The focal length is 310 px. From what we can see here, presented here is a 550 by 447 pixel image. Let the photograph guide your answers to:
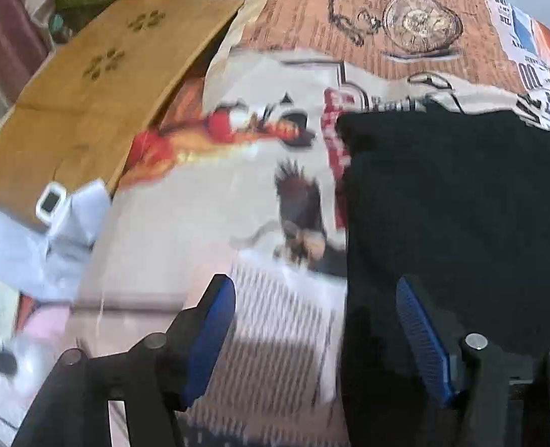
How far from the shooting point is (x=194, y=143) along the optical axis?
236 millimetres

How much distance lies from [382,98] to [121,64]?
0.385 metres

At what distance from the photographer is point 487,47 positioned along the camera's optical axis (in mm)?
327

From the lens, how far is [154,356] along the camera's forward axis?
0.243ft

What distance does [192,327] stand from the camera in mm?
86

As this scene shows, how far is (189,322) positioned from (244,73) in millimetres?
289

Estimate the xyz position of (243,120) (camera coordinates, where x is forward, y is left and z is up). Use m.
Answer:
(0.257, 0.029, 0.088)

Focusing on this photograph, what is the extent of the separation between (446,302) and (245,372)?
11.8 centimetres

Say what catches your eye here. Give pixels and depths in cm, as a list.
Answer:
- cardboard sheet (103, 98): 35.7 cm
- black garment (506, 240): 16.0 cm
- newspaper-print bedcover (263, 330): 17.1 cm

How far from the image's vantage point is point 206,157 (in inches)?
8.89

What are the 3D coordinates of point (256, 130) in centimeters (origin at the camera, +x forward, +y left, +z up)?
(25.4, 1.7, 7.8)

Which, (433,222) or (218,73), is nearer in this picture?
(433,222)

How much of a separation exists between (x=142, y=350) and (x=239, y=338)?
0.323 feet

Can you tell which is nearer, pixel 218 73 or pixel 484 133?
pixel 484 133

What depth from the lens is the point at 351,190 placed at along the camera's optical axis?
0.192 meters

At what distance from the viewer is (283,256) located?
0.189m

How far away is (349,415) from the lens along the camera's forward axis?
144 millimetres
